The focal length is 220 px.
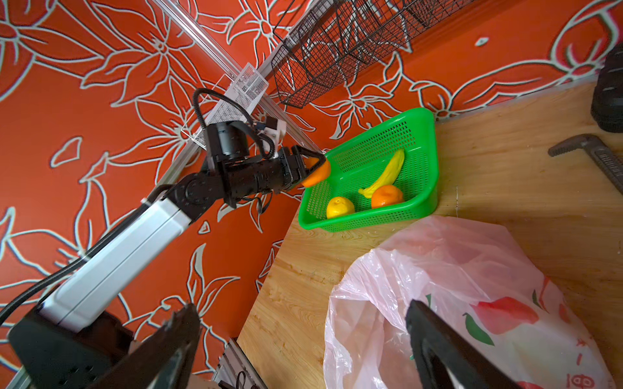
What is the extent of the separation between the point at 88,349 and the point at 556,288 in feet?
1.786

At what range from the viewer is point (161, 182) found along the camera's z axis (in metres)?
0.616

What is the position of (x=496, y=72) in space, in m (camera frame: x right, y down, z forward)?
(0.406, -0.230, 0.458)

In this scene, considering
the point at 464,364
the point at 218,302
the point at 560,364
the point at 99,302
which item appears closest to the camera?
the point at 464,364

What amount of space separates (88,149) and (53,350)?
476 millimetres

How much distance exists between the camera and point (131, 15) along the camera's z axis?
62.3 centimetres

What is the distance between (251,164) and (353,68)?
38.6 centimetres

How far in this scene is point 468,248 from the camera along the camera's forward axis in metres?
0.246

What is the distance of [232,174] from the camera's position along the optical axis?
377mm

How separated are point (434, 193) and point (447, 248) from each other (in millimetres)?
198

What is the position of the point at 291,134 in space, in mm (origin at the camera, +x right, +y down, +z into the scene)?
(-53, -212, 916)

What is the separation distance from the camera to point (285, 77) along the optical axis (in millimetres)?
715

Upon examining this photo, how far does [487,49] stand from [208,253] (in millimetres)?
858

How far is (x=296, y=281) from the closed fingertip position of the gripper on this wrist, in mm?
585

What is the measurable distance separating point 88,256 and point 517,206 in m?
0.650

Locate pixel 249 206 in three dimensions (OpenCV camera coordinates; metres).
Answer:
(-0.200, 0.060, 0.792)

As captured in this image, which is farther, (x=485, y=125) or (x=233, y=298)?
(x=233, y=298)

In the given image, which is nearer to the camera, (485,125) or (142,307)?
(485,125)

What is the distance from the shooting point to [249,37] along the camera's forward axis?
2.147 ft

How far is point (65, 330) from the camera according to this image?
0.858 feet

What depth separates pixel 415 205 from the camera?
0.387 m

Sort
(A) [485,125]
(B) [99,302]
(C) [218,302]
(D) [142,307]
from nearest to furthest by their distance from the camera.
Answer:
(B) [99,302], (A) [485,125], (D) [142,307], (C) [218,302]

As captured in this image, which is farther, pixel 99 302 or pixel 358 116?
pixel 358 116

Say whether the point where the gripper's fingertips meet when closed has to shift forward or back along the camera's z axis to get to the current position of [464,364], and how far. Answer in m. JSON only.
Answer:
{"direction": "back", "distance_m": 0.032}

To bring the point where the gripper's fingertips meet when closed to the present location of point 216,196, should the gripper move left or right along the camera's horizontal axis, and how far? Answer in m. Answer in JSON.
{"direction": "left", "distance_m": 0.140}

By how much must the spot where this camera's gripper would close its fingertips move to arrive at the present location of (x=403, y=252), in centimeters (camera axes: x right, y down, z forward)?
(12.4, 2.4, 17.6)

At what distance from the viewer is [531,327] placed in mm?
193
